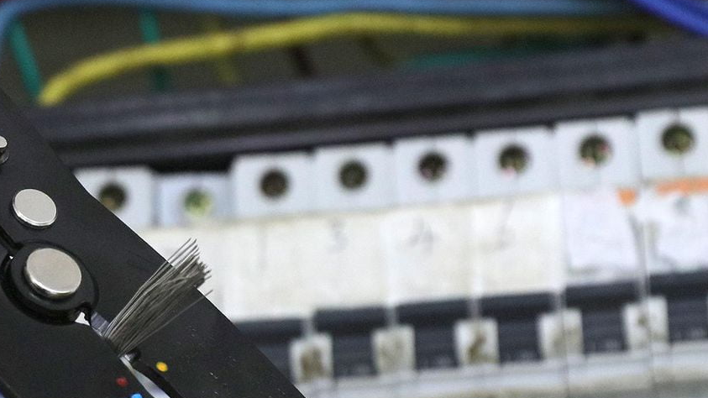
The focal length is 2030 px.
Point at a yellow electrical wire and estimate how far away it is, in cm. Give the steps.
Pixel: (321, 33)
Endpoints: (44, 88), (638, 18)
Size in pixels = sqrt((638 - 44)^2 + (88 - 18)^2) = 598 px
Physical size ≈ 13.6 cm
Depth = focal length * physical size / size in pixels = 2030 * 13.6 / 598 = 46.2 cm
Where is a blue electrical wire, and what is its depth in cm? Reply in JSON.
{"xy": [266, 7], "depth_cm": 45.7}
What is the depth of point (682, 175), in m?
0.424
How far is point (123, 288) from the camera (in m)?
0.346
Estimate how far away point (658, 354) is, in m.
0.412
